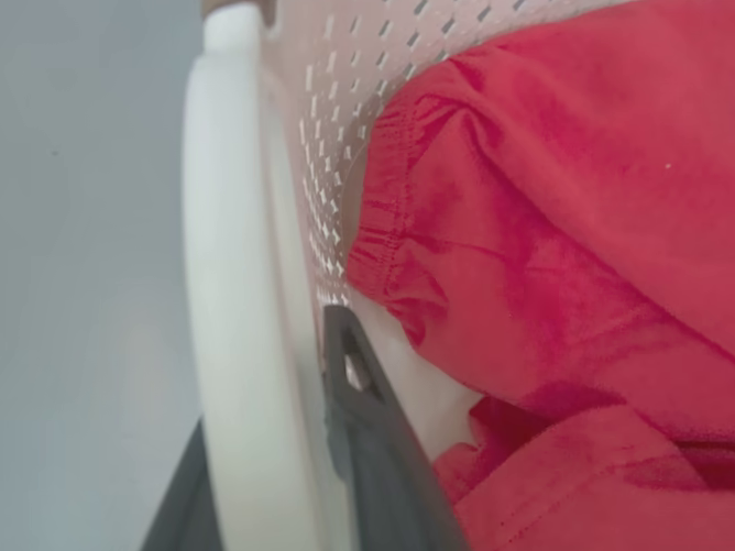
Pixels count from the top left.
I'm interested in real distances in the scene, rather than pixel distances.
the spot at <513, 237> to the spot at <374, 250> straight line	40 mm.
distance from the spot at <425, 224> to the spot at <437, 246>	7 mm.
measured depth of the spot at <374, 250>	166 mm.
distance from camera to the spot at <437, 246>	159 mm.
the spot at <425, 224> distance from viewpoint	160 mm.
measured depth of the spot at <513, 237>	156 mm.
